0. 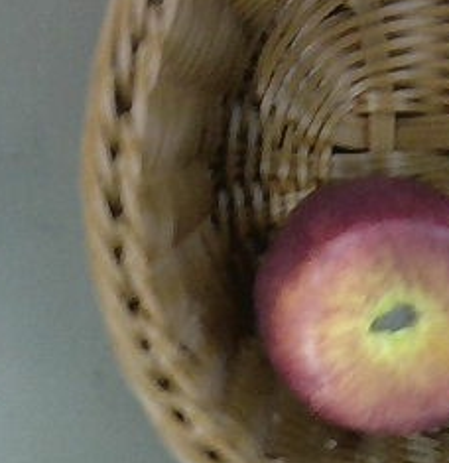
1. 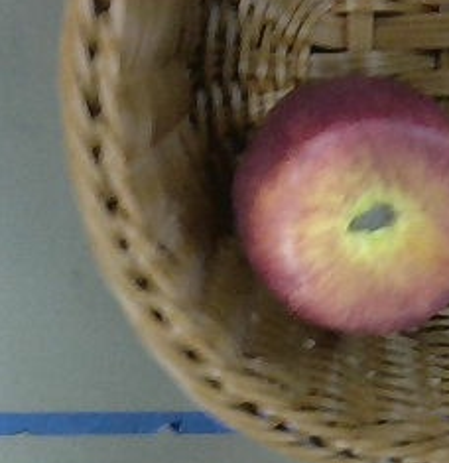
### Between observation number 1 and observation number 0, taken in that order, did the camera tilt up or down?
up

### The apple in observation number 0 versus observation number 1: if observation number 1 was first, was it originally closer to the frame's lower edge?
no

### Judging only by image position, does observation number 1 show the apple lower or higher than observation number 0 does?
higher

